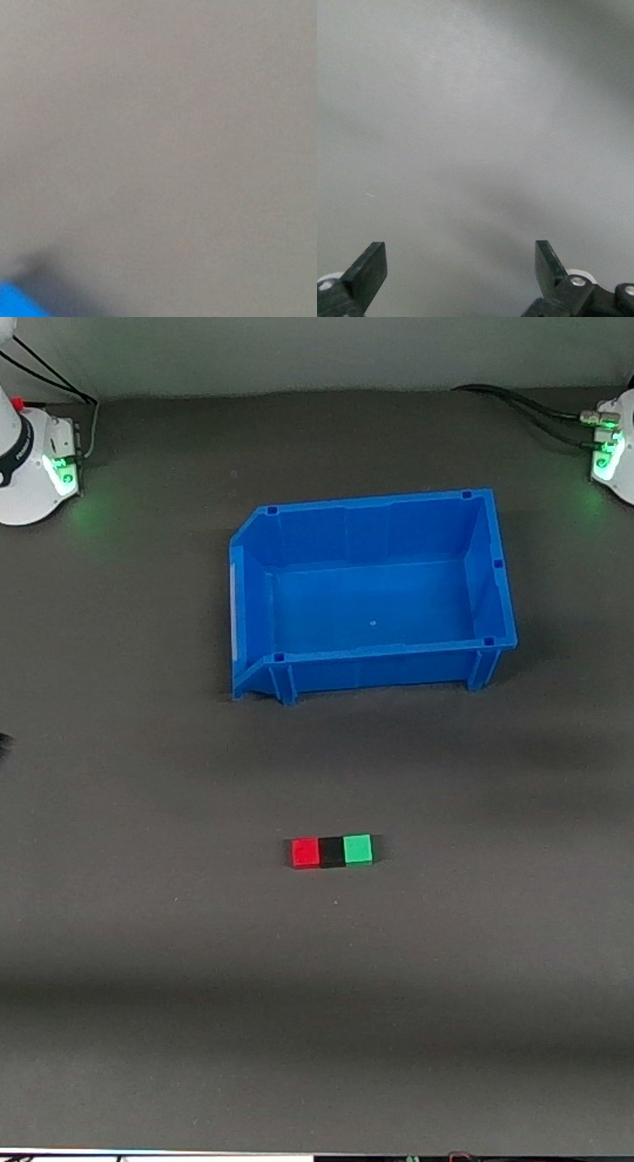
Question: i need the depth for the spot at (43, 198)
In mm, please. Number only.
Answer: 574

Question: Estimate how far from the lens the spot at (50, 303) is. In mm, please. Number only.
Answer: 630

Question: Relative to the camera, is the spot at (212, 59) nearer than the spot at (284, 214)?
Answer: yes

